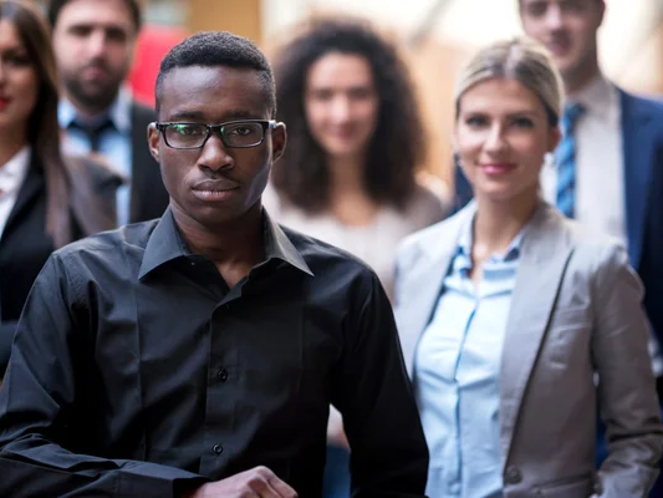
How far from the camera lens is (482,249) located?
89.9 inches

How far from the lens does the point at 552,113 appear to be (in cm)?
225

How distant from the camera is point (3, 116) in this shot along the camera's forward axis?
2.38 m

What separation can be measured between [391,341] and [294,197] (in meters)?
1.37

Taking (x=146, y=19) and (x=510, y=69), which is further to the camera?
(x=146, y=19)

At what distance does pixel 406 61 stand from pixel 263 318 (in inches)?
70.9

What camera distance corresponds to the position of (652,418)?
6.89ft

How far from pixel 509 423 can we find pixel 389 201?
3.63ft

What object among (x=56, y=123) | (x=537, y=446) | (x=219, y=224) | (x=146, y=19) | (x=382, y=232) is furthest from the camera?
(x=146, y=19)

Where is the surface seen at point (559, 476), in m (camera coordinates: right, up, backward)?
(0.47, -0.47, -2.04)

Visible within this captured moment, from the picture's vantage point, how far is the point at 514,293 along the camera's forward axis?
2.13 metres

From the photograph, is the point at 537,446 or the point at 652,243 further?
the point at 652,243

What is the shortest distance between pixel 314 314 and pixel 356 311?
0.08 m

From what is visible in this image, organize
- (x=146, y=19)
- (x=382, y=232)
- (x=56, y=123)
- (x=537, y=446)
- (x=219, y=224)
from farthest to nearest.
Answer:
(x=146, y=19) → (x=382, y=232) → (x=56, y=123) → (x=537, y=446) → (x=219, y=224)

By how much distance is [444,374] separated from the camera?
2100 mm

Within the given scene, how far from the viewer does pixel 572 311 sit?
2084 mm

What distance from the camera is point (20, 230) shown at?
7.57 feet

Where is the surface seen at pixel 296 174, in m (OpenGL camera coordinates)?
(-0.11, 0.23, -3.01)

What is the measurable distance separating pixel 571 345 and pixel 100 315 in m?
1.02

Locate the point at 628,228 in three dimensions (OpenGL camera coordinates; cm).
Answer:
(81, 6, -269)

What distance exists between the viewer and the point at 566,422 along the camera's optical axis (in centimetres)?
206

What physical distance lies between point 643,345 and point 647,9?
6.34 m
